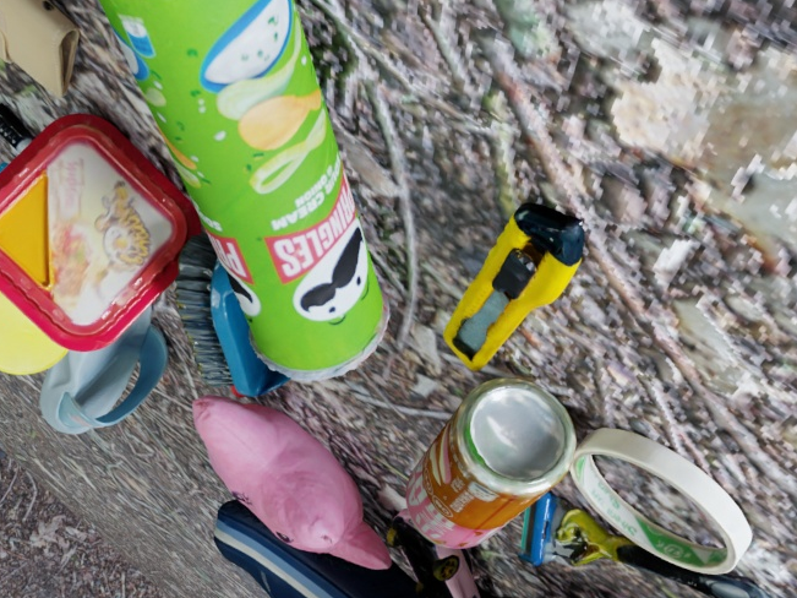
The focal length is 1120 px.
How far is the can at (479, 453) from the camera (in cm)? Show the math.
Edge pixels: (548, 392), (433, 543)
Actual size parallel to the image plane ~ 9.9 cm
Size in the image = sqrt((548 - 433)**2 + (543 - 392)**2) = 190 px
Depth = focal length * actual size / size in the image = 1120 * 9.9 / 190 = 58.4 cm
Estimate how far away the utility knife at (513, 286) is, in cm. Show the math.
Edge pixels: (562, 212), (468, 367)
Actual size parallel to the image plane ~ 7.7 cm
Size in the image = sqrt((562 - 468)**2 + (367 - 212)**2) = 181 px
Depth = focal length * actual size / size in the image = 1120 * 7.7 / 181 = 47.6 cm
